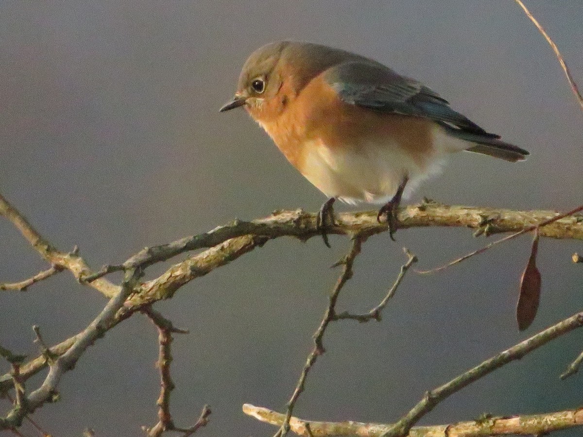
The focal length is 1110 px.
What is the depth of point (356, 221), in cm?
49.0
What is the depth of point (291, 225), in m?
0.479
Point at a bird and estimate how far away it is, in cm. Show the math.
Location: (355, 125)
Opposite edges: (238, 80), (521, 159)
Span in pixels = √((521 - 238)² + (159 - 80)²) = 294 px
Physical span ≈ 15.0 cm
Depth = focal length · physical span / span in pixels = 1110 · 15.0 / 294 = 56.6 cm
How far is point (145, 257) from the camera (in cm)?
39.5
